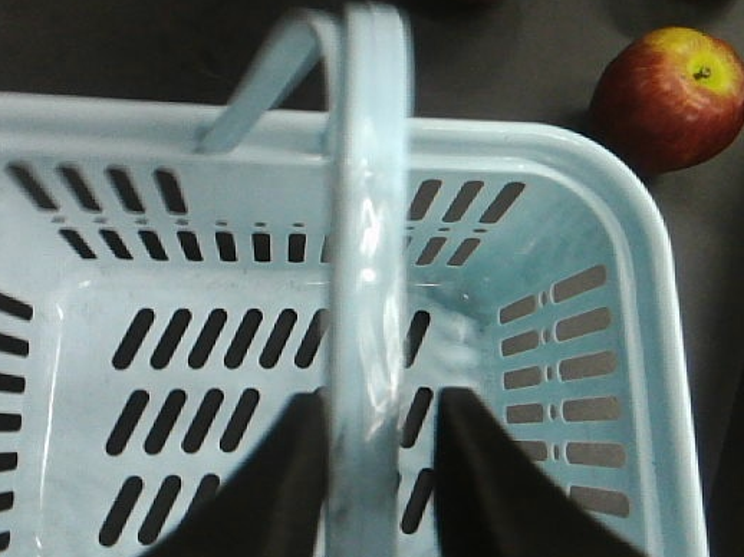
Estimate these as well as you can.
<question>Operator question: is the dark apple seen at (672, 98) to the gripper's left in this view?</question>
<answer>no</answer>
<question>Operator question: is the basket seen at (145, 256) to the gripper's left in this view?</question>
<answer>yes</answer>
<question>Moving forward 0.13 meters along where it's aimed, does the hand stay short of the dark apple seen at (672, 98)?</question>
<answer>yes</answer>
<question>How far is it, along the gripper's heading, from the fingertips to the basket seen at (145, 256), in m?</question>
<answer>0.217 meters in the pointing direction.</answer>
<question>How far above or below the gripper's pointing line is the dark apple seen at (672, 98) in the wrist camera image, in m?</question>
<answer>Should be 0.019 meters up.</answer>
